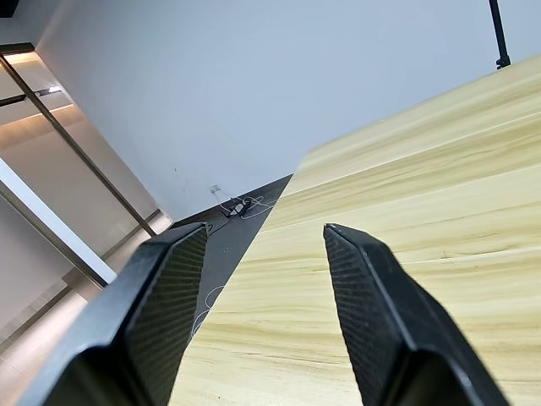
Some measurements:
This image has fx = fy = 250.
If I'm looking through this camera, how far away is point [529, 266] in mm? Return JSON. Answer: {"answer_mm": 213}
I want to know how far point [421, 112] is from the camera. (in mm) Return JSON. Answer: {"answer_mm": 639}
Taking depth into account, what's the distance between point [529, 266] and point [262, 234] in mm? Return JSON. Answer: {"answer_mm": 411}
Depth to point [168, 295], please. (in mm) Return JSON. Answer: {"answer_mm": 67}
